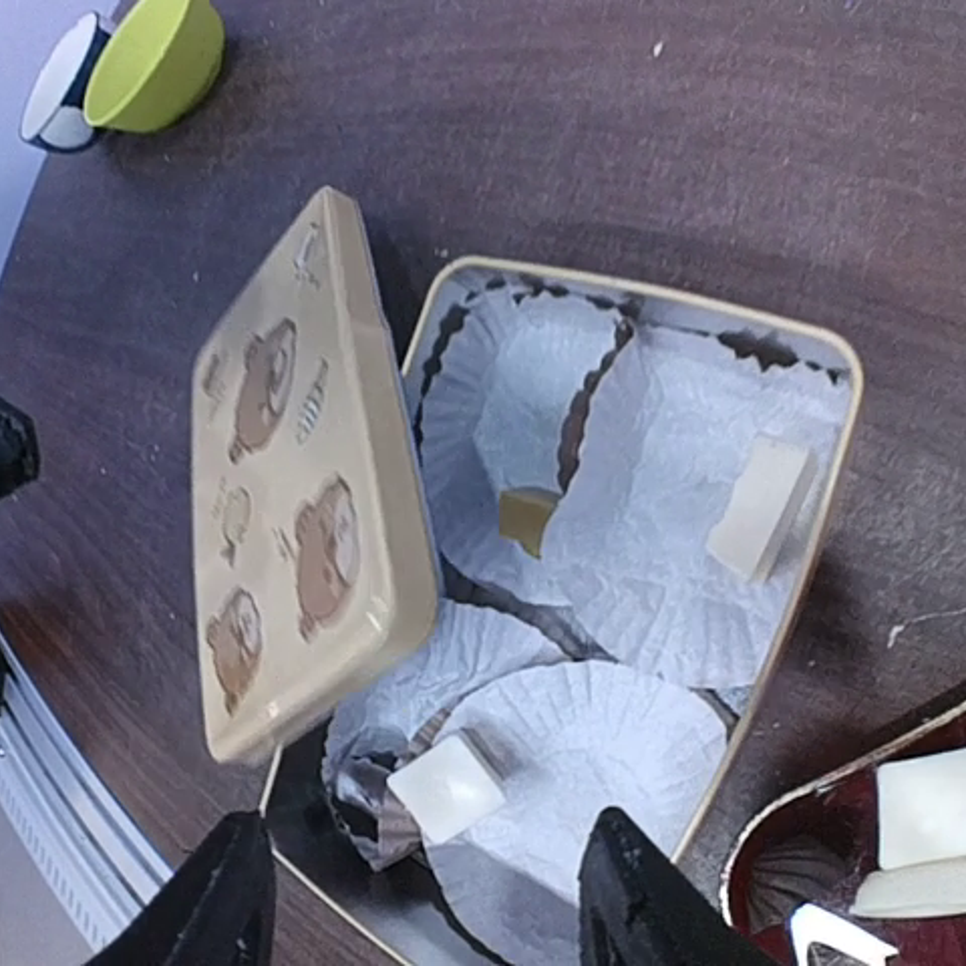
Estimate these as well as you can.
From the TCP, which is closer: the lime-green round bowl at [157, 65] or the bear-print lid at [314, 568]? Answer in a sentence.
Closer one's the bear-print lid.
Please say distance from gripper finger tip until the white chocolate cube at [449, 789]. Tell me briefly.
Something like 10.5 centimetres.
